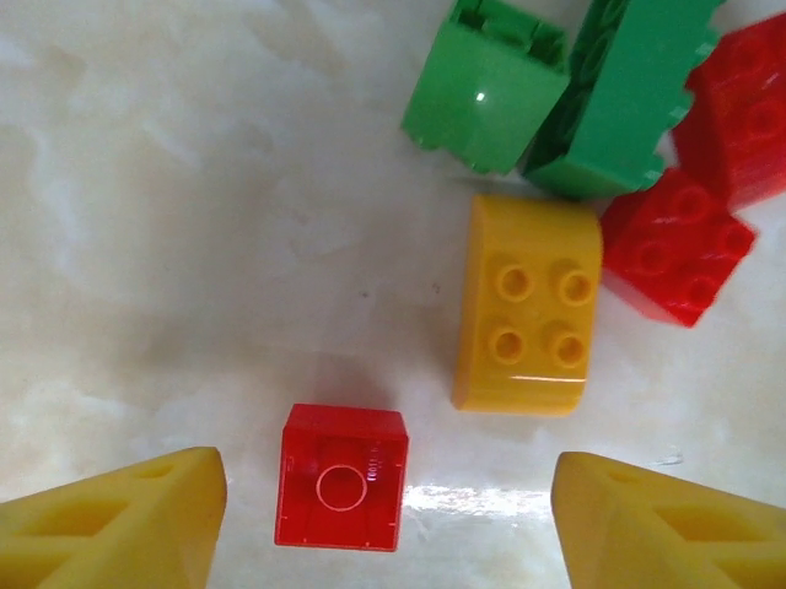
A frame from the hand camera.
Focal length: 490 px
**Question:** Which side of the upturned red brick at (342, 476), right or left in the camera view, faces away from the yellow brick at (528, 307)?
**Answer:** Left.

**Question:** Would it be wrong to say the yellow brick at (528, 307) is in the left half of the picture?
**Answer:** Yes.

